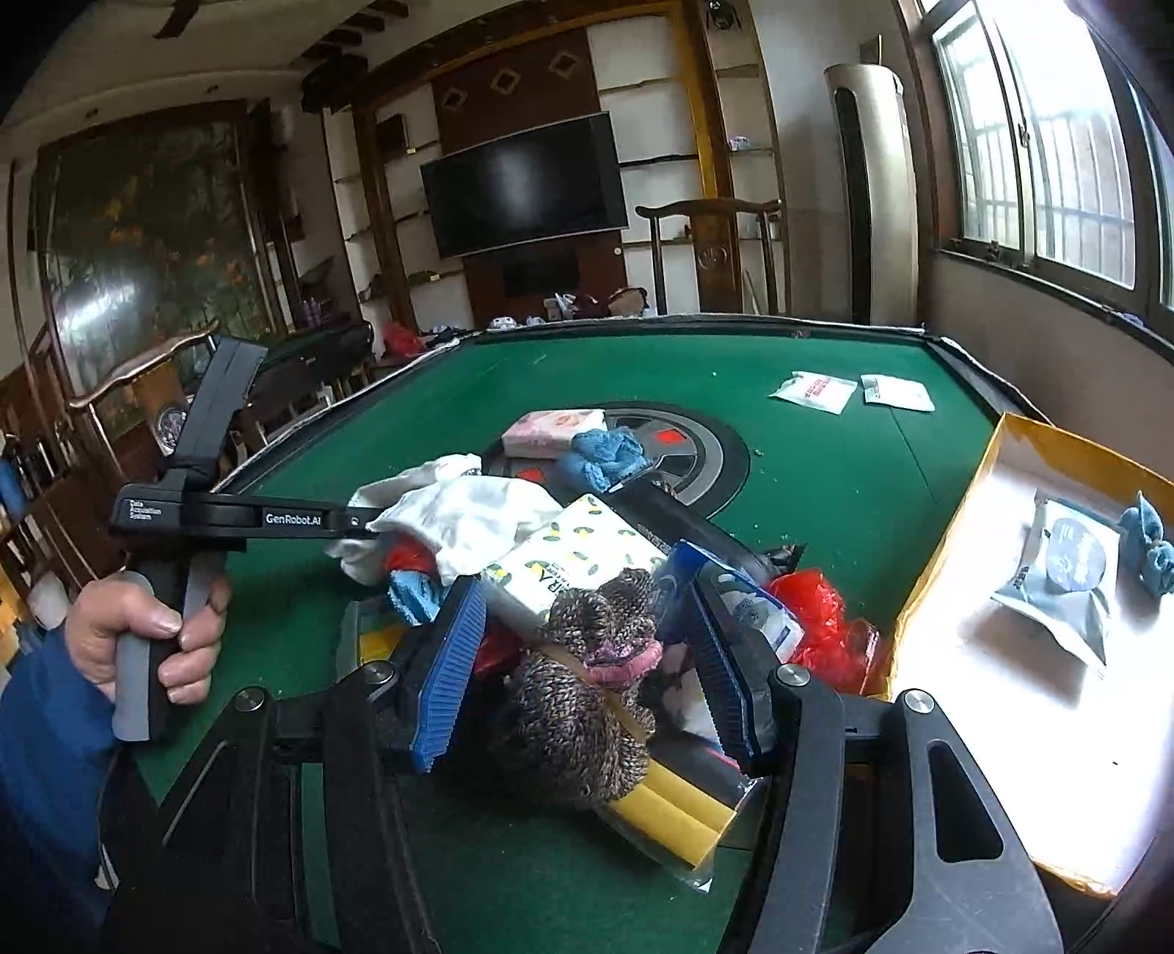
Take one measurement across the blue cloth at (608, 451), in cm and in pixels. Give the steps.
Physical size: about 5.5 cm
Endpoints: (566, 478), (634, 436)
Size in pixels = sqrt((634 - 566)^2 + (478 - 436)^2) = 80 px
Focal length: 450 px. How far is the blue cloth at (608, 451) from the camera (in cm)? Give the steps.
Distance = focal length * physical size / size in pixels = 450 * 5.5 / 80 = 30.9 cm
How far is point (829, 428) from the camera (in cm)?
35.4
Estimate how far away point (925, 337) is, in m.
0.518
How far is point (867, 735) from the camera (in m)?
0.060
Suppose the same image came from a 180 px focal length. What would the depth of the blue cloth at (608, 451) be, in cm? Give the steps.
Distance = focal length * physical size / size in pixels = 180 * 5.5 / 80 = 12.4 cm
